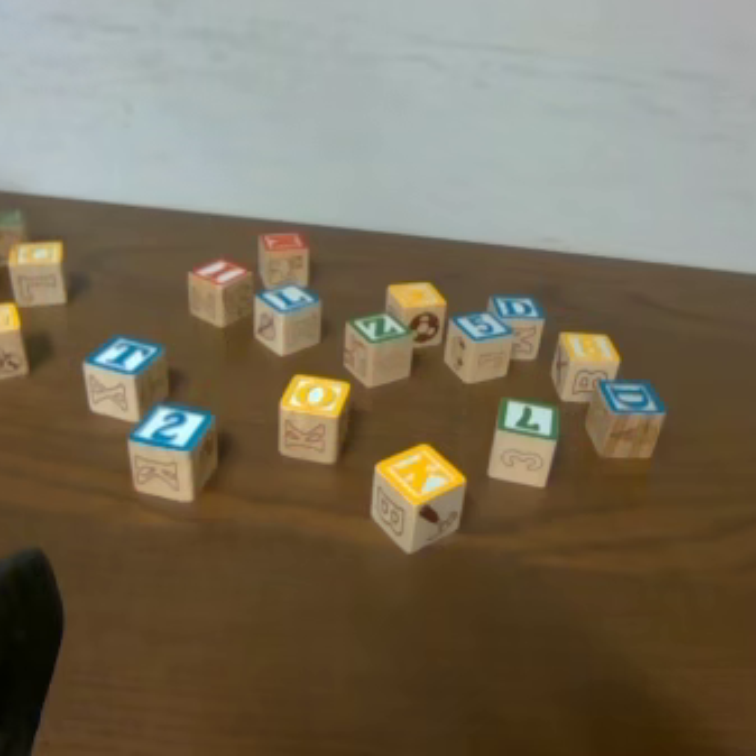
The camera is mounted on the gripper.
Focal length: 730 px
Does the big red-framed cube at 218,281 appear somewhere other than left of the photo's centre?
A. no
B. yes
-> A.
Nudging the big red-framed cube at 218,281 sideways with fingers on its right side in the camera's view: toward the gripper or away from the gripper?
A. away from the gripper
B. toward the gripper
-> A.
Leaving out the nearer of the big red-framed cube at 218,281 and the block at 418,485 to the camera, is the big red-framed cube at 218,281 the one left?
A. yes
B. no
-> A.
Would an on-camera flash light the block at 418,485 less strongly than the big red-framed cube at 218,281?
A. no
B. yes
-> A.
